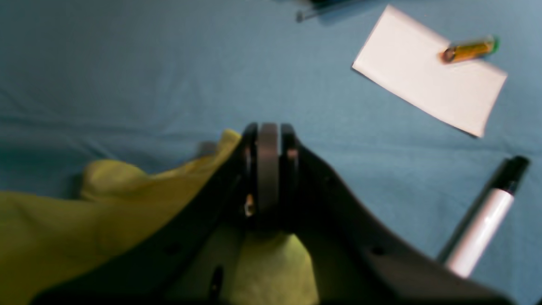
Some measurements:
In this image, the depth of pixel (496, 203) is roughly 216 mm.
The marker seen at (485, 224) and the small yellow-green cylinder seen at (469, 49) differ in depth, and the closer of them is the marker.
Relative to the camera, the white card seen at (429, 89) sits at a depth of 246 mm.
In camera coordinates, pixel (490, 10) has a depth of 269 mm.
Of pixel (345, 287) and pixel (308, 26), the one sitting further away is pixel (308, 26).
From the look of it, pixel (378, 185) is 227 mm from the camera.
In camera coordinates, pixel (397, 56) has a depth of 251 mm.
